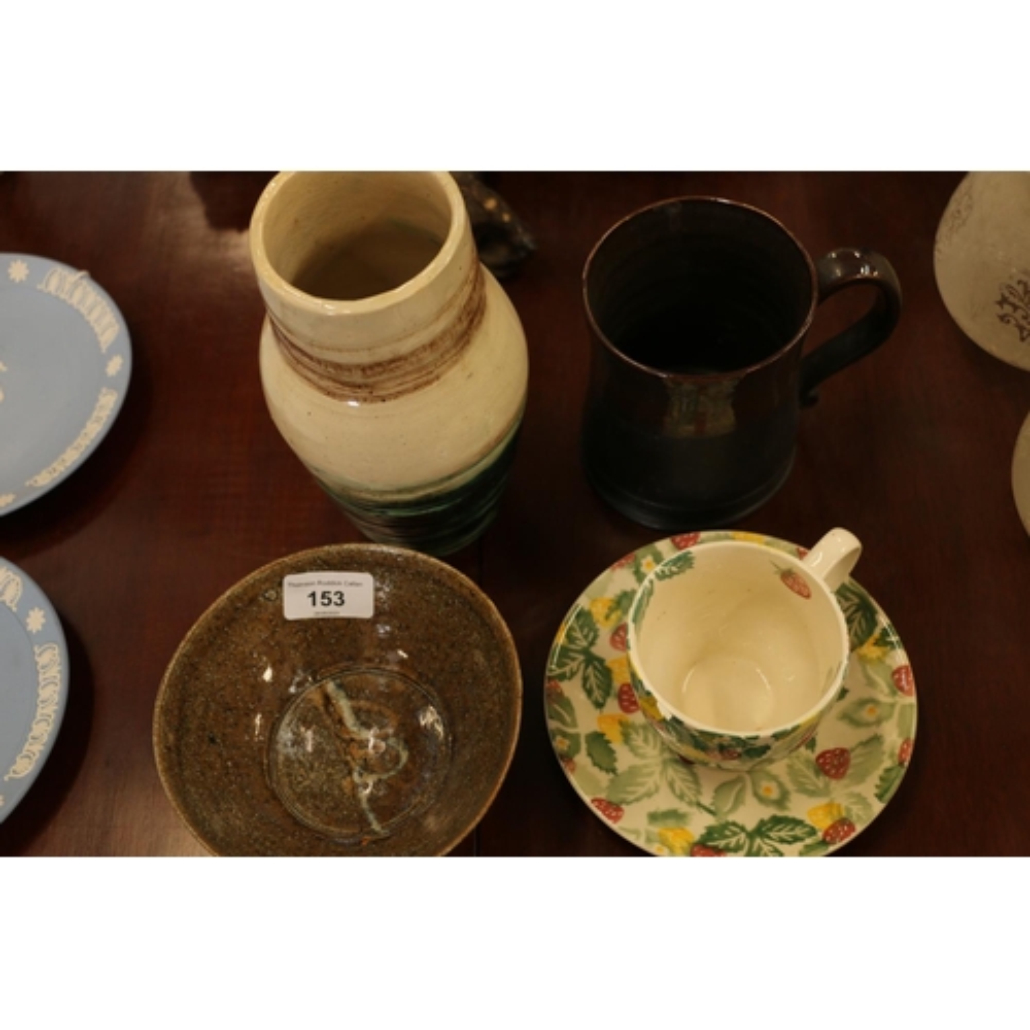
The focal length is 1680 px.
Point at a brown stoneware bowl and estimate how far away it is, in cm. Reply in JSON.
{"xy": [340, 709], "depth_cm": 67.7}
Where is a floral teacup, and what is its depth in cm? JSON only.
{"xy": [740, 647], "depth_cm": 65.7}
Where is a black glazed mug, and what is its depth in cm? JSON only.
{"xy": [709, 355], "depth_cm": 70.5}
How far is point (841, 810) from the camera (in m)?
0.63
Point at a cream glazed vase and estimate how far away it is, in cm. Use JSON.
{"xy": [390, 353], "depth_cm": 58.7}
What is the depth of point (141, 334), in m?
0.79
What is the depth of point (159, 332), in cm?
79.3
